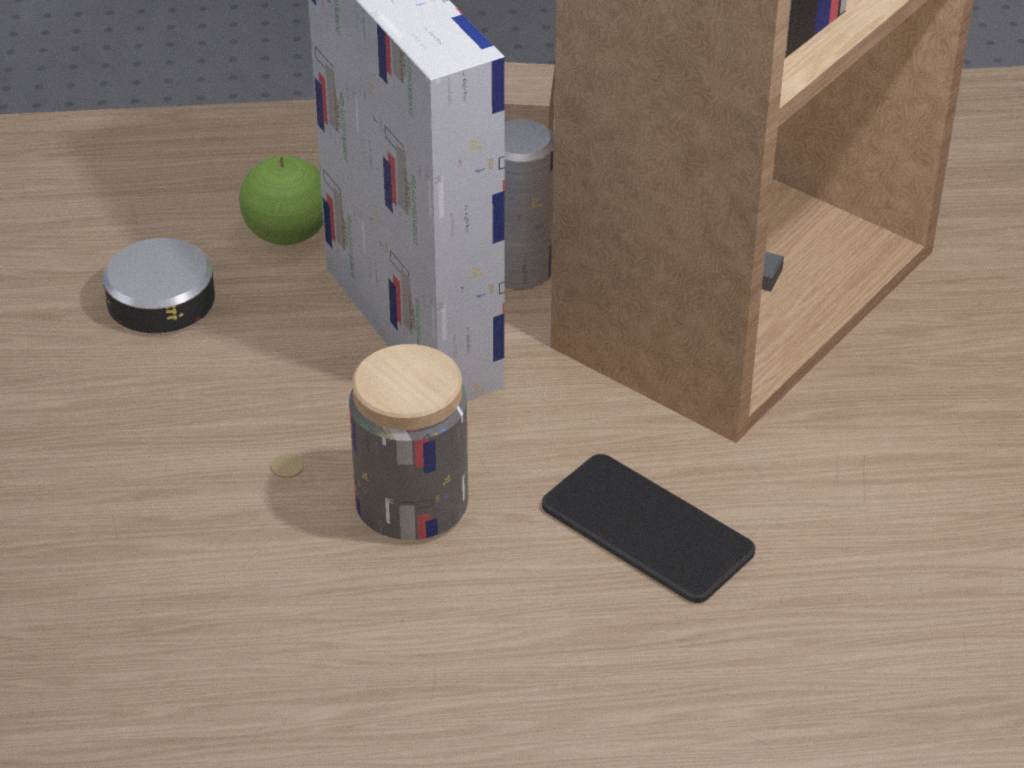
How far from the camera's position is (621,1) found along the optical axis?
1502mm

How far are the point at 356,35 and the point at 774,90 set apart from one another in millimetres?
309

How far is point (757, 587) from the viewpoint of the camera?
1.567m

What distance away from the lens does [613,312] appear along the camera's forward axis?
5.515 feet

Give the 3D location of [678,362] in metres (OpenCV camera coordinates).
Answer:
(0.122, -0.016, 1.665)

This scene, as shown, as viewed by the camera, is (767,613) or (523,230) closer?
(767,613)

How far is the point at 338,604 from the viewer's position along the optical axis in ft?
5.102

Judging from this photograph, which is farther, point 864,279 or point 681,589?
point 864,279

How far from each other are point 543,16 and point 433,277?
173.9 cm

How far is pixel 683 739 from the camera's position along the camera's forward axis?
4.819 feet

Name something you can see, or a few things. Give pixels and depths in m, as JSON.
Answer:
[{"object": "jar", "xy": [409, 442], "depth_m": 1.528}, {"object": "can", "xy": [528, 203], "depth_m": 1.740}]

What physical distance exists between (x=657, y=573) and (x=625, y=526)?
0.049m

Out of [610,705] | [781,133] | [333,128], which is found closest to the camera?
[610,705]

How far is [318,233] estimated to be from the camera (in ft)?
6.089

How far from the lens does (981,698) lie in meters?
1.495

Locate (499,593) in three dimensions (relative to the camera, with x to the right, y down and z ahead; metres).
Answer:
(-0.009, 0.144, 1.563)

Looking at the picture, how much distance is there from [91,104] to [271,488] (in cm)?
160.8

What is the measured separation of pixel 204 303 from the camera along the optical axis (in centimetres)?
176.4
